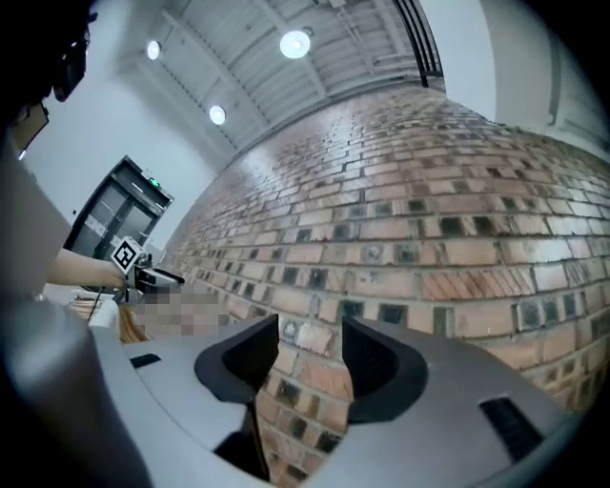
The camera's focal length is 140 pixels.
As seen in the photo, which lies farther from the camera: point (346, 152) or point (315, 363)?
point (346, 152)

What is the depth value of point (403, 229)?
27.0 centimeters

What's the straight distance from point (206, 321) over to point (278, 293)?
34.5 centimeters

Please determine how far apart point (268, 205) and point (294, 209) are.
18.8 centimeters

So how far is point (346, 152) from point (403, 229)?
47.8 centimeters

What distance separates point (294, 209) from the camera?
50.3 centimeters

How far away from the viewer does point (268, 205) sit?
62.7 centimeters

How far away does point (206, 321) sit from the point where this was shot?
42.2 centimeters

